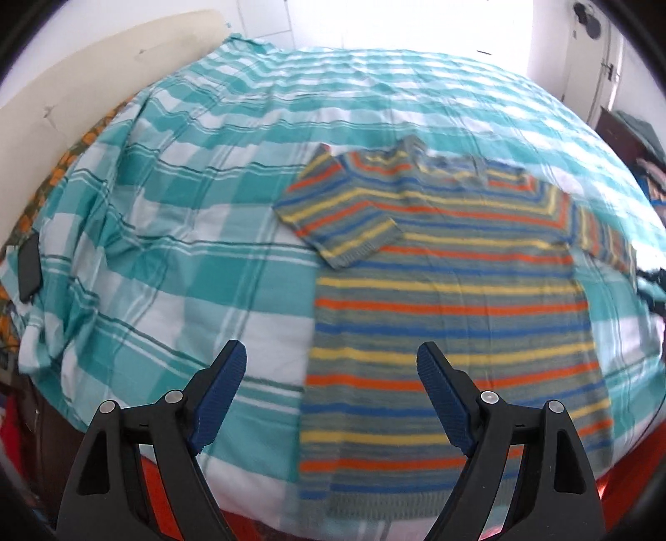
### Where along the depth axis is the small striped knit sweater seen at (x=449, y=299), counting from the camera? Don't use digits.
Twenty-six centimetres

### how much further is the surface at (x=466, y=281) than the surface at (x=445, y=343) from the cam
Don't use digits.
Four centimetres

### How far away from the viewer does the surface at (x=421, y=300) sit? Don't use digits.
Twenty-six centimetres

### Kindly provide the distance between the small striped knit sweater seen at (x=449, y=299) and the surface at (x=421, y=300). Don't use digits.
Three centimetres

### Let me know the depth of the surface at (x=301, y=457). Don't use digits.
Eighteen centimetres

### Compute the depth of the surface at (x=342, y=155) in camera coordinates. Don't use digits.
Forty-two centimetres

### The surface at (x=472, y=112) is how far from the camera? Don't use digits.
Fifty centimetres

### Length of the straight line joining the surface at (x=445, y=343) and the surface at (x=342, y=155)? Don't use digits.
Thirty-six centimetres

